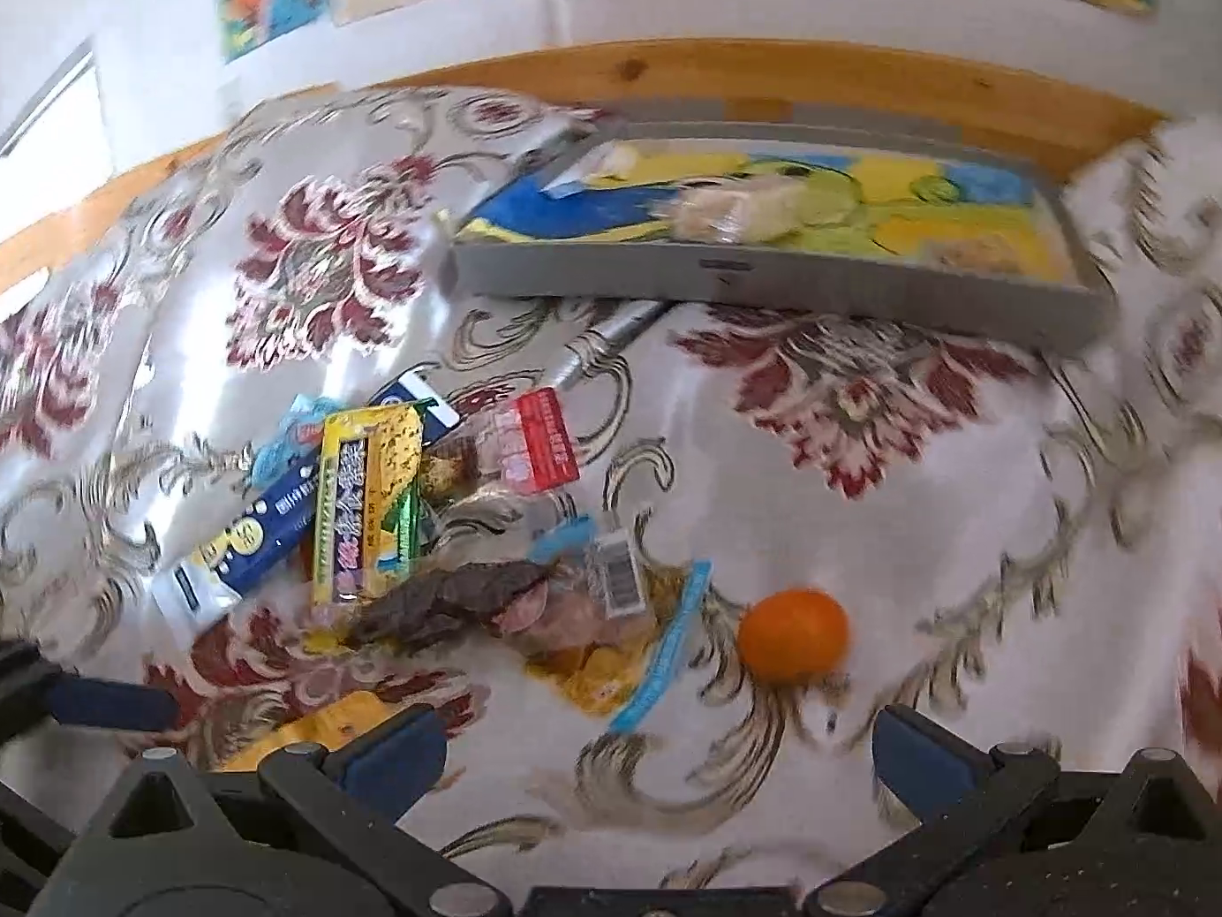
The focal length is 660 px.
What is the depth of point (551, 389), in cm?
30.0
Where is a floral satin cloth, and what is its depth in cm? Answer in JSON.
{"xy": [1100, 557], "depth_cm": 21.7}
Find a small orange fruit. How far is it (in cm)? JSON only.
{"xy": [791, 637], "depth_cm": 21.0}
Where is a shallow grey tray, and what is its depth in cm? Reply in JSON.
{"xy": [1022, 310], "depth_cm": 25.9}
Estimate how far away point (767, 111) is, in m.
0.445
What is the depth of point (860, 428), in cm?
25.7
